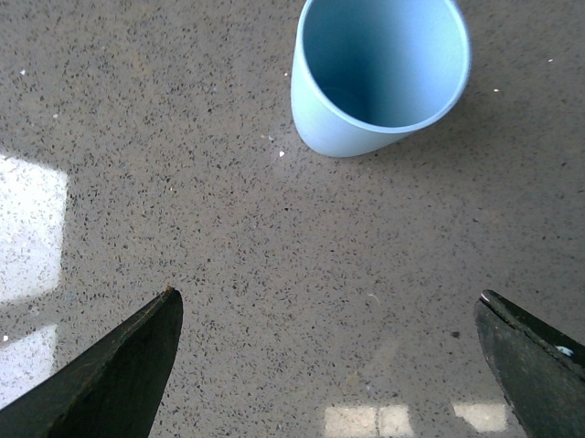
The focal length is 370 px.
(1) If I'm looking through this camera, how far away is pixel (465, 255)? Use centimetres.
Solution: 26.4 cm
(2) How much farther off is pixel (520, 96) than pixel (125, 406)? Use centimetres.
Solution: 20.4 cm
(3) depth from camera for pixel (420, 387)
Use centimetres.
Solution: 25.4 cm
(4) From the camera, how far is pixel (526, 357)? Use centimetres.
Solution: 8.1 cm
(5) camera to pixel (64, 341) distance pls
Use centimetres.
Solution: 23.0 cm
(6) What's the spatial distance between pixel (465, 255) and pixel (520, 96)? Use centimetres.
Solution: 13.2 cm
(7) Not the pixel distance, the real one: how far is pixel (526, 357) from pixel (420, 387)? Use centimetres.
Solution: 19.7 cm
